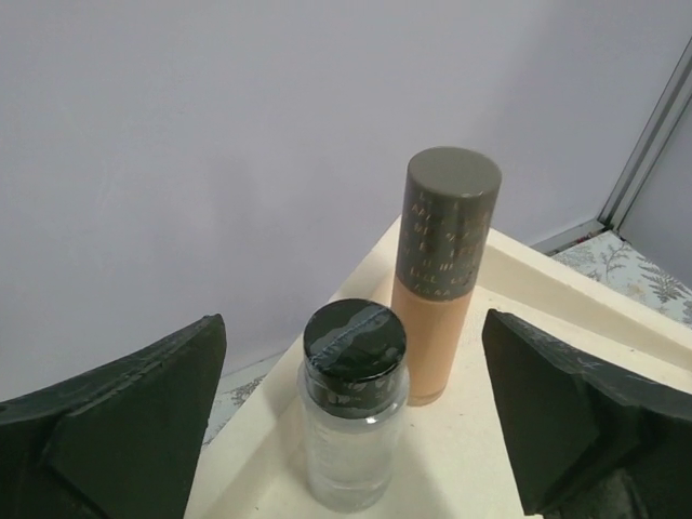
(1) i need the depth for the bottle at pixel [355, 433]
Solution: Its depth is about 135mm.
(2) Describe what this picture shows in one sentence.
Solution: Two dark gripper fingers are open around a small clear bottle with a black cap, which stands in a cream tray beside a taller beige bottle with a dark grey cap.
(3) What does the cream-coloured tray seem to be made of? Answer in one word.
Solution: Plastic
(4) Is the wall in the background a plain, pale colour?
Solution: Yes, it is plain and pale.
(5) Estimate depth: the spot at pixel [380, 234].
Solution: 490mm from the camera.
